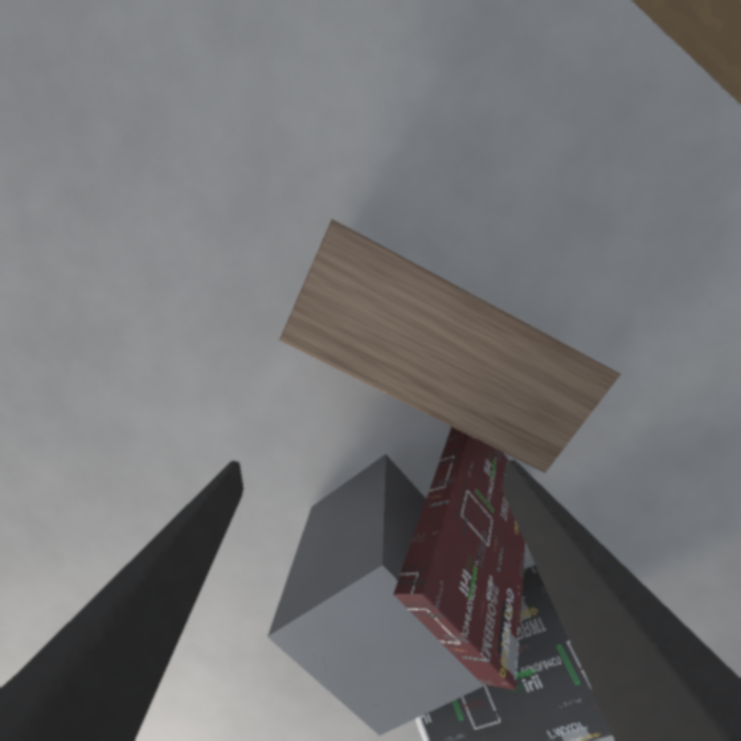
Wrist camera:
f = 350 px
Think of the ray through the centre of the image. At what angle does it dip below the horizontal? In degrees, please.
roughly 74 degrees

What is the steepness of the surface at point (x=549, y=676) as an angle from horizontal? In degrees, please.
roughly 39 degrees

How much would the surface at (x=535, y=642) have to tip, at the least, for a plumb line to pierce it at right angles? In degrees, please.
roughly 59 degrees

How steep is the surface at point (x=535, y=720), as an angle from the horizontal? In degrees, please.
roughly 18 degrees

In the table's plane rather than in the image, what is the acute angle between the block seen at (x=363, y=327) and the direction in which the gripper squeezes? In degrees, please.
roughly 27 degrees

